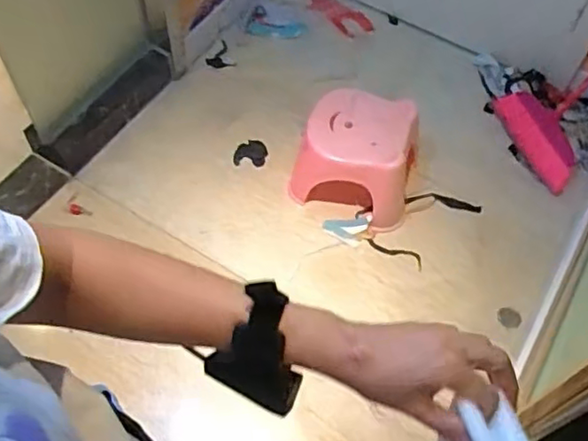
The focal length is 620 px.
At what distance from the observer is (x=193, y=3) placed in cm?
193.8

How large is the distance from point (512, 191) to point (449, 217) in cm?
21.5

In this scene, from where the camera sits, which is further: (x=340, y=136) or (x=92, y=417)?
(x=340, y=136)

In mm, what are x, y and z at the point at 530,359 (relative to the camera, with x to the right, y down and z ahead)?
(555, 327, 1442)

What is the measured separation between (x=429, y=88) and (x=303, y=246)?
737 millimetres

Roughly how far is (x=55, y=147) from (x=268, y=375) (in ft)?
4.913

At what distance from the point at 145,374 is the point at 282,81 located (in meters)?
1.067

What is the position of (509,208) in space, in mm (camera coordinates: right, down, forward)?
(621, -34, 1774)

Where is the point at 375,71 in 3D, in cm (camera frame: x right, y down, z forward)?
(27.7, -50.5, 208.5)

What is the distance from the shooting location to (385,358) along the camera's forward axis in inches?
16.17

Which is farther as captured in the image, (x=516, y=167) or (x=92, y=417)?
(x=516, y=167)

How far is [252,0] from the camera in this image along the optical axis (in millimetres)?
2183

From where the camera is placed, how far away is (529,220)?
5.703 feet

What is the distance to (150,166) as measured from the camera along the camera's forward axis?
182.9 centimetres

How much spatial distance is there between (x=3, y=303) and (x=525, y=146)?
1.802 meters

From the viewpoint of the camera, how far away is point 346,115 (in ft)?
5.370

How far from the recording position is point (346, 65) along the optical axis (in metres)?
2.088

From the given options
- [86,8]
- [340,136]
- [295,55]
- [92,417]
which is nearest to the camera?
[92,417]

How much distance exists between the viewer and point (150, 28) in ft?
6.311

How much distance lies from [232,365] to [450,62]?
1.805 m

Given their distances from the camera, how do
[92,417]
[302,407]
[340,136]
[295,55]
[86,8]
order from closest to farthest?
[92,417]
[302,407]
[340,136]
[86,8]
[295,55]

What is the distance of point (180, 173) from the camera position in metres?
1.827

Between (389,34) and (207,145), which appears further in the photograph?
(389,34)
